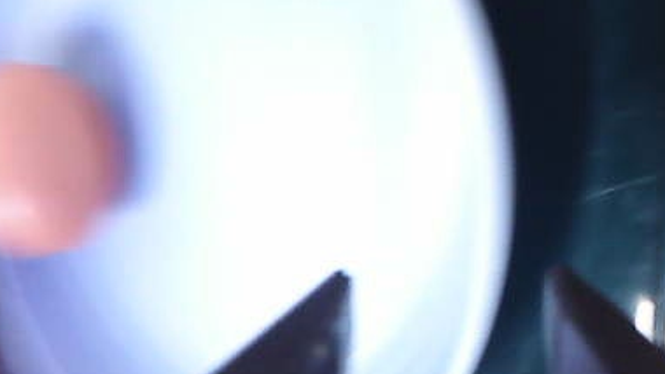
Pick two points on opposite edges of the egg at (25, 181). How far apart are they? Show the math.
Actual size ~ 5.6 cm
Edges: (25, 65), (25, 256)
Apparent size = 256 - 65 = 191 px
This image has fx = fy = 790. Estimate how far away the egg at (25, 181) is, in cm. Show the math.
Distance from the camera = focal length * actual size / apparent size = 790 * 5.6 / 191 = 23.2 cm
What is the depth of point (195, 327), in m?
0.24
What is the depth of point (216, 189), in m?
0.23
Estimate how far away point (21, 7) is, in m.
0.25
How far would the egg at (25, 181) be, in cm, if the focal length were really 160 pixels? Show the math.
Distance from the camera = focal length * actual size / apparent size = 160 * 5.6 / 191 = 4.7 cm
